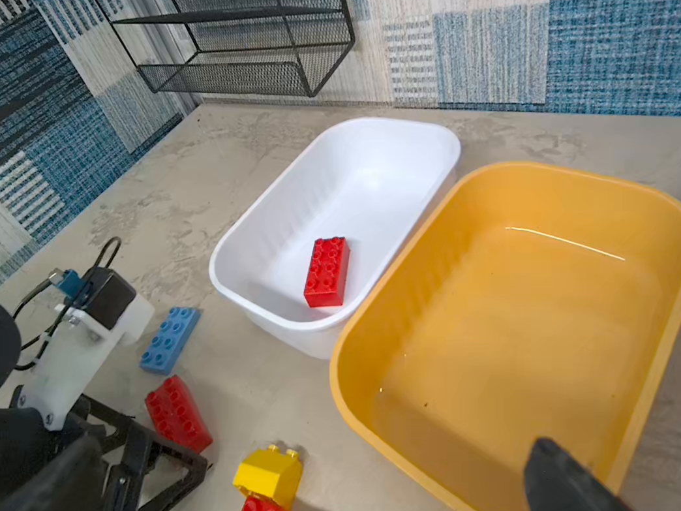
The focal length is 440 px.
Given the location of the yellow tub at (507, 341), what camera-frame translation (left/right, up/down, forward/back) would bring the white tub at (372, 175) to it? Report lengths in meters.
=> right 0.077 / down 0.133 / back 0.183
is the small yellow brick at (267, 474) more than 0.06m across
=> Nope.
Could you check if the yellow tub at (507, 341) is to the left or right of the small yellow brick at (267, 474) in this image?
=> right
